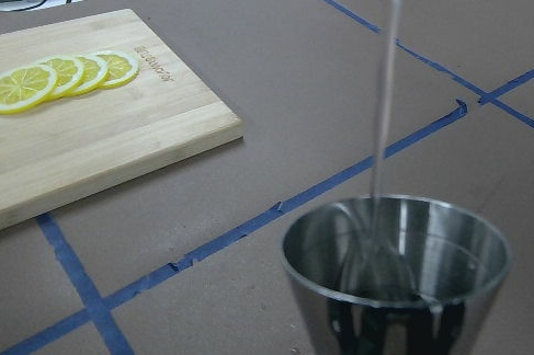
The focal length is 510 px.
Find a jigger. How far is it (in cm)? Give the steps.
Position in the image: (381, 342)
Endpoints: (295, 295), (495, 295)
Span in the image = 495 - 295 = 200 px
Physical span: about 4.7 cm
Distance from the camera = focal length * physical span / span in the image = 510 * 4.7 / 200 = 12.0 cm
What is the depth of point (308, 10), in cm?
63.5
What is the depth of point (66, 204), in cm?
35.7
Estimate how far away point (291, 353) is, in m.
0.292
